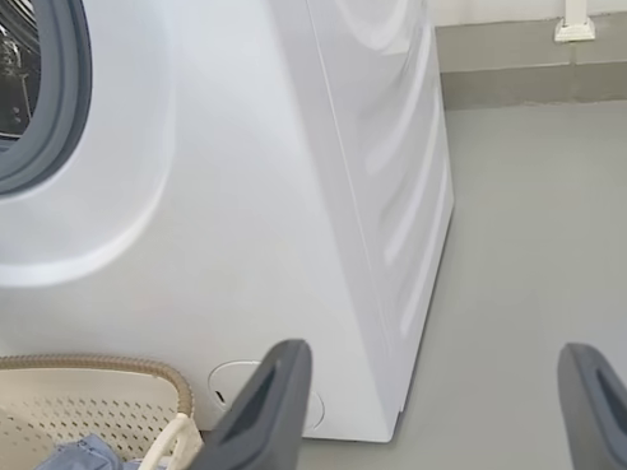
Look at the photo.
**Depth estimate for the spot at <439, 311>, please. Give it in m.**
roughly 0.707 m

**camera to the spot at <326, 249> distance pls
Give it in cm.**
roughly 43.1 cm

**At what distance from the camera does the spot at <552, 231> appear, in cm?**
roughly 77.2 cm

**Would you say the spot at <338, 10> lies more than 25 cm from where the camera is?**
yes

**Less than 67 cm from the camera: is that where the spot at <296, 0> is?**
yes

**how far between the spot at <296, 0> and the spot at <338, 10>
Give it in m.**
roughly 0.068 m

